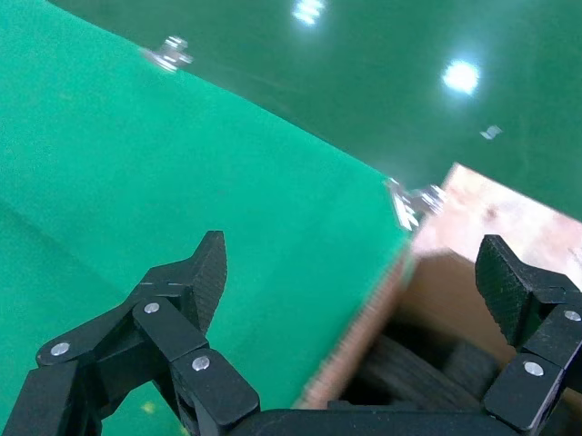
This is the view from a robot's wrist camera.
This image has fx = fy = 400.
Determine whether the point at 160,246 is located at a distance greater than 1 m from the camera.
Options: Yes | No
No
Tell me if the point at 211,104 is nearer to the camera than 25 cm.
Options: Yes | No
No
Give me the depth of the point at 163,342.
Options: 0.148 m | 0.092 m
0.092 m
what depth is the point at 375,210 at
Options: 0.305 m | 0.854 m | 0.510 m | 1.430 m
0.510 m
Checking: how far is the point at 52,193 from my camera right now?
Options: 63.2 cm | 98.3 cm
63.2 cm
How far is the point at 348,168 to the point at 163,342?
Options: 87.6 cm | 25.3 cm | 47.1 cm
47.1 cm
